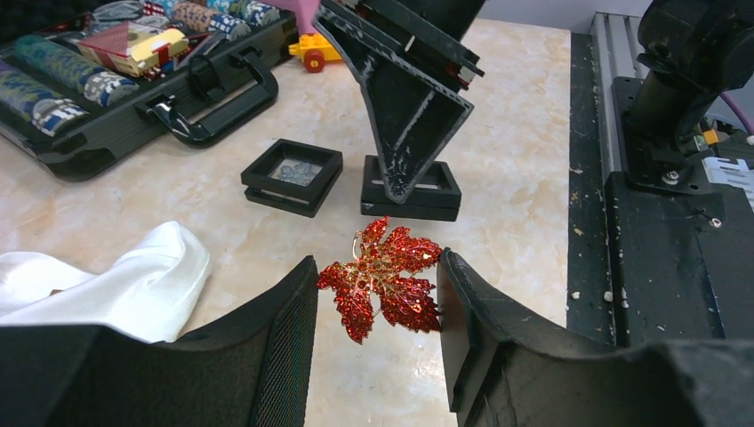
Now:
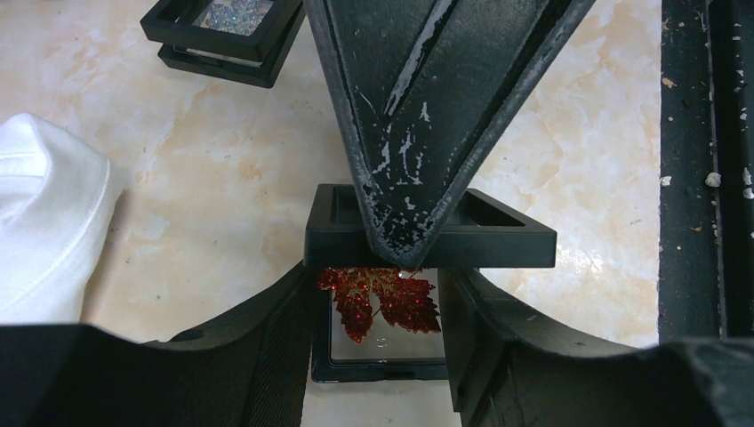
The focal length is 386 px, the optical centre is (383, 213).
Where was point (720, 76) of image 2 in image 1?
[611, 230]
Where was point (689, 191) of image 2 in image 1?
[593, 303]
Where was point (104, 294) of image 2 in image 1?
hidden
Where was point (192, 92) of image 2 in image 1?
[261, 216]
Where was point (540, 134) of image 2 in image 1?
[487, 258]
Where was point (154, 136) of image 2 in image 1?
[233, 242]
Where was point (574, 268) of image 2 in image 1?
hidden
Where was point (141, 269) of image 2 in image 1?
hidden
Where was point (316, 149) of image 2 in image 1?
[339, 257]
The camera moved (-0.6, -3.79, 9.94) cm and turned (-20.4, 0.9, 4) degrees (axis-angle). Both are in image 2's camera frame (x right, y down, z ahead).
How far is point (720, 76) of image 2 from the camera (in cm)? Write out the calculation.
In image 1: (611, 230)
Lens distortion: small
With the camera's turn undone = (611, 230) rotated by (20.4, -0.9, -4) degrees = (611, 72)
Disparity in x = 611 - 720 = -109 px
Pixels from centre = 611 - 383 = 228 px
Depth = (focal length * move right - pixels from centre * move ahead) / disparity = (386 * (-0.6) - 228 * 9.94) / (-109) = (-231.6 - 2266.32) / (-109) = -2497.92 / (-109) = 22.9 cm
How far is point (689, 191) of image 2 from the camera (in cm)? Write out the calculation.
In image 1: (593, 303)
Lens distortion: small
With the camera's turn undone = (593, 303) rotated by (20.4, -0.9, -4) degrees = (584, 149)
Disparity in x = 584 - 689 = -105 px
Pixels from centre = 584 - 383 = 201 px
Depth = (focal length * move right - pixels from centre * move ahead) / disparity = (386 * (-0.6) - 201 * 9.94) / (-105) = (-231.6 - 1997.94) / (-105) = -2229.54 / (-105) = 21.2 cm
